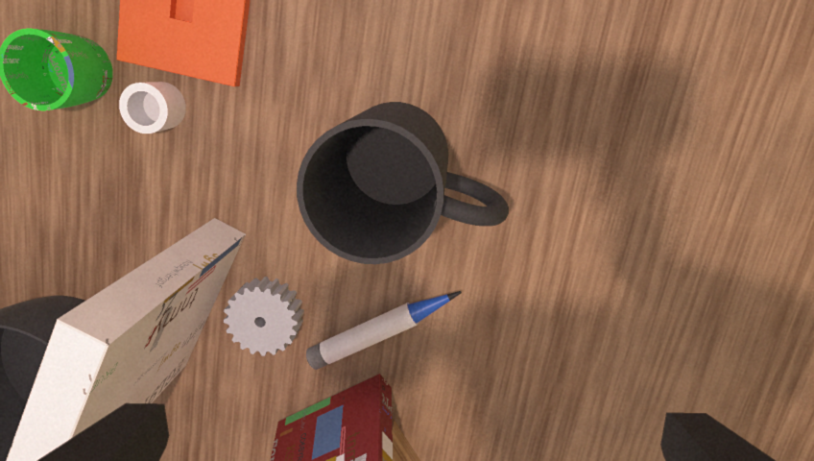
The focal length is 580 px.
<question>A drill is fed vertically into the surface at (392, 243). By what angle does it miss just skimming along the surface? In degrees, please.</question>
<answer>0</answer>
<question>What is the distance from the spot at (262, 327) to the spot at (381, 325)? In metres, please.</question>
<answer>0.081</answer>
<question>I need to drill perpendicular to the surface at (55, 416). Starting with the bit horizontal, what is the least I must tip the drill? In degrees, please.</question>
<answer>90</answer>
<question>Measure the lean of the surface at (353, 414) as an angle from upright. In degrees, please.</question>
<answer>14</answer>
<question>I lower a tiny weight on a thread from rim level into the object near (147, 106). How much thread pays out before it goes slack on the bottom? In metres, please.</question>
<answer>0.019</answer>
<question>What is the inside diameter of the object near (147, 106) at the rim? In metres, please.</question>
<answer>0.021</answer>
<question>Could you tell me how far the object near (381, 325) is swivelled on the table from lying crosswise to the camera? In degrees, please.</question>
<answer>28</answer>
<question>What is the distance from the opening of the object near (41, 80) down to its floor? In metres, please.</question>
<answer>0.035</answer>
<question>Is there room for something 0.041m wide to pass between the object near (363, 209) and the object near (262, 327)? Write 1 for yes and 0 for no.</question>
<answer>1</answer>
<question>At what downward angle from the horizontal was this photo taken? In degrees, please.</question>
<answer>73</answer>
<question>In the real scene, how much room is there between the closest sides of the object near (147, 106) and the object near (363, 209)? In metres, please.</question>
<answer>0.105</answer>
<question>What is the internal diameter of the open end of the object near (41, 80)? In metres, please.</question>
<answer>0.039</answer>
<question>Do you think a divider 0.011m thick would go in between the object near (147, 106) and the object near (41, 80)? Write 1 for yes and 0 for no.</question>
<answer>1</answer>
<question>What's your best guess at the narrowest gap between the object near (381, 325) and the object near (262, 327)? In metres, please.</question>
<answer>0.012</answer>
